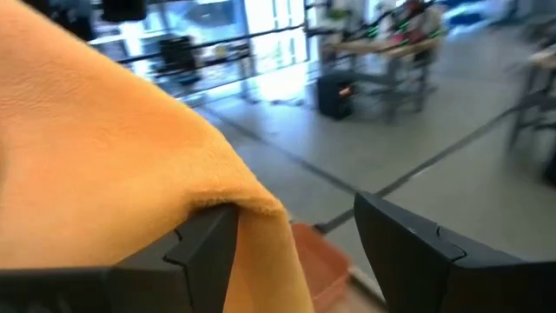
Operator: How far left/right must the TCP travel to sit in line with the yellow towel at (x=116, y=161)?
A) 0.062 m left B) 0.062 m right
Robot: A
